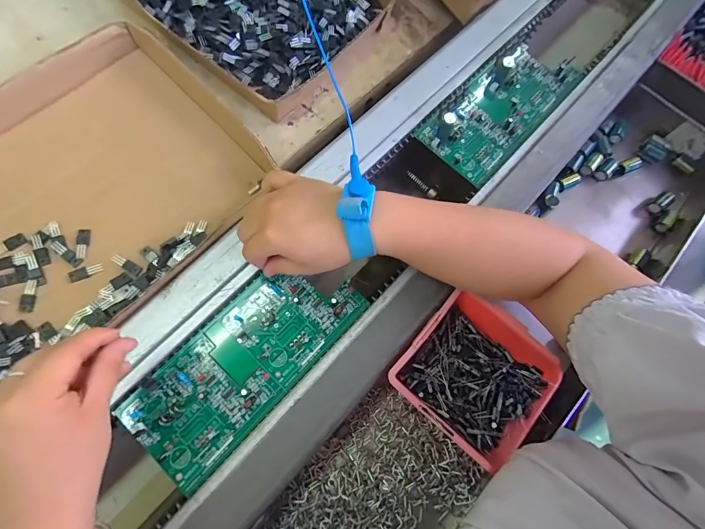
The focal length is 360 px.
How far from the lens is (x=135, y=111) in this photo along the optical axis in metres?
0.384

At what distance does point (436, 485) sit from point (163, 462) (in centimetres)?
24.6

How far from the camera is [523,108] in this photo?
1.425 ft

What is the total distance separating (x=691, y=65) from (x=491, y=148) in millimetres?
365

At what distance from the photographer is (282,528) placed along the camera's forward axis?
0.333 meters

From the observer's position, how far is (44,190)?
348mm

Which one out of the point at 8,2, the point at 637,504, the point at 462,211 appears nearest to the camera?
the point at 637,504

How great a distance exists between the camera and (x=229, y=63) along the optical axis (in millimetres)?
404

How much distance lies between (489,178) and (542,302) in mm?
149

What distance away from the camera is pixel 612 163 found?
462mm

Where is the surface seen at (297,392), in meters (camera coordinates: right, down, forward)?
(-0.048, 0.112, 0.319)

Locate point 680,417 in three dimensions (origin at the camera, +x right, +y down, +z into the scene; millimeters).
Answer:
(183, 85, 204)

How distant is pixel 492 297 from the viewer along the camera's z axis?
343 millimetres

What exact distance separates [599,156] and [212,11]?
19.51 inches

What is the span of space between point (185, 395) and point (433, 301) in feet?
0.783

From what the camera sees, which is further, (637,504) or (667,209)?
(667,209)

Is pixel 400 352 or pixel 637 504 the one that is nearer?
pixel 637 504

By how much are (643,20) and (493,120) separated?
277mm

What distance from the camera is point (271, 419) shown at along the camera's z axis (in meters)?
0.312

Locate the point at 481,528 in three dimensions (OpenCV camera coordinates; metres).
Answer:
(0.091, 0.186, 0.258)

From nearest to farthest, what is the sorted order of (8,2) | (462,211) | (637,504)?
1. (637,504)
2. (462,211)
3. (8,2)

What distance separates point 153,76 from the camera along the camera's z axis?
393 millimetres

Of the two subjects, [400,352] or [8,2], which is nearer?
[400,352]
